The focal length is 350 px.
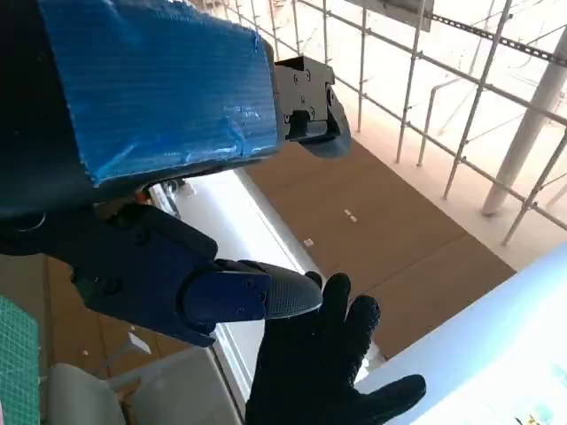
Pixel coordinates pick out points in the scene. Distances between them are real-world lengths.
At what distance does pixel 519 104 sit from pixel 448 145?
2.030 feet

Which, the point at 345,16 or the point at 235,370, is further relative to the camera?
the point at 345,16

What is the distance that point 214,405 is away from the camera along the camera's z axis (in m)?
1.395

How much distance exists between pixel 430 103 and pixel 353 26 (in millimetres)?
1054

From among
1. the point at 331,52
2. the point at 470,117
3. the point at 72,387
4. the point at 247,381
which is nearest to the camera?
the point at 72,387

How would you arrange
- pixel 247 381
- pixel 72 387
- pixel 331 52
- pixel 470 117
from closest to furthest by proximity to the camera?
pixel 72 387
pixel 247 381
pixel 470 117
pixel 331 52

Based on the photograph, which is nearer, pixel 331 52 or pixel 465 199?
pixel 465 199

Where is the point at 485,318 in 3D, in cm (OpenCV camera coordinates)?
(59.1, 30.1, 100.1)

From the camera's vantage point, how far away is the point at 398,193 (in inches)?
96.66

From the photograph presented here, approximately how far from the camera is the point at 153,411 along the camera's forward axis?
1.398m

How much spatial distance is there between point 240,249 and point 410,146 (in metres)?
1.753

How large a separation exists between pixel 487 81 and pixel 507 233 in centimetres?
110.1

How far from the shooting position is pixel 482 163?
2.691m

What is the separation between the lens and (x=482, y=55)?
7.946ft

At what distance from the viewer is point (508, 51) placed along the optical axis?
90.64 inches

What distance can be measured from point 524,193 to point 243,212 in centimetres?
202.3

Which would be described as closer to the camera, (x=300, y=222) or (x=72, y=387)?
(x=72, y=387)

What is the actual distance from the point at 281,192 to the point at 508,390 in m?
1.907

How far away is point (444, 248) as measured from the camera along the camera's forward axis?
2119mm

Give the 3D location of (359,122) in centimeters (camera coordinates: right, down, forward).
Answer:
(74.9, -89.9, 338.8)

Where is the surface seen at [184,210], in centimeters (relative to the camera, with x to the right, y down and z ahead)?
(-80.8, -3.6, 287.4)

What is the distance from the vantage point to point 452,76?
267.6 cm

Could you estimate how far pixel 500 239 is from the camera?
2365mm
